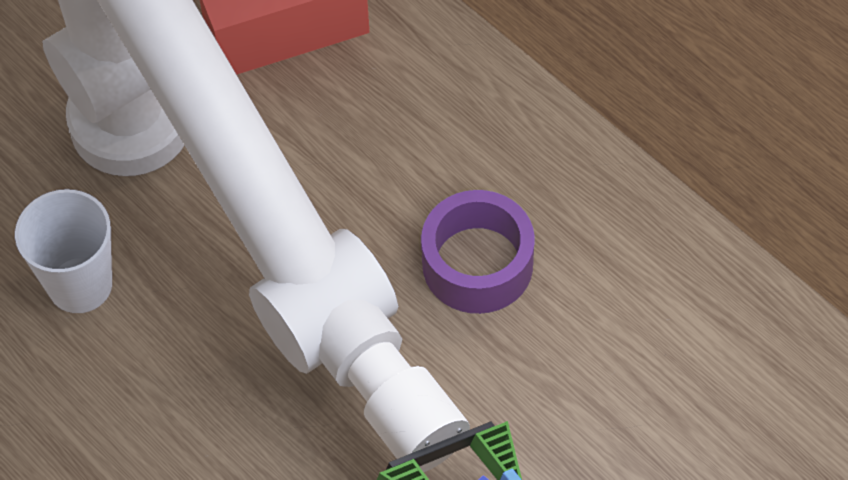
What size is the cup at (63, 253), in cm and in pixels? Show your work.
True size ≈ 11.2 cm
Endpoints: (61, 190), (65, 310)
Size in pixels = √((65 - 61)² + (310 - 190)²) = 120 px
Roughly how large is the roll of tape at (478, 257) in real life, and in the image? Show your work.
True size ≈ 11.1 cm
Endpoints: (478, 190), (478, 313)
Size in pixels = 313 - 190 = 123 px
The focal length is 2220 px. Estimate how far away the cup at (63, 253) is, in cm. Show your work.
Distance = focal length × true size / size in pixels = 2220 × 11.2 / 120 = 207.2 cm
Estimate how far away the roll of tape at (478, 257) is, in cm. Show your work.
Distance = focal length × true size / size in pixels = 2220 × 11.1 / 123 = 200.3 cm
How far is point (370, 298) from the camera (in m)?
1.867
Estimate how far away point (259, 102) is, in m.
2.108
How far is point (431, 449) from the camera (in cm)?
180.3
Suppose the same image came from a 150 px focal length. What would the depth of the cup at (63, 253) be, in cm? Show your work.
Distance = focal length × true size / size in pixels = 150 × 11.2 / 120 = 14.0 cm
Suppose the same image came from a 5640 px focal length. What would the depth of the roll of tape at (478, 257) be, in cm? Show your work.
Distance = focal length × true size / size in pixels = 5640 × 11.1 / 123 = 509.0 cm
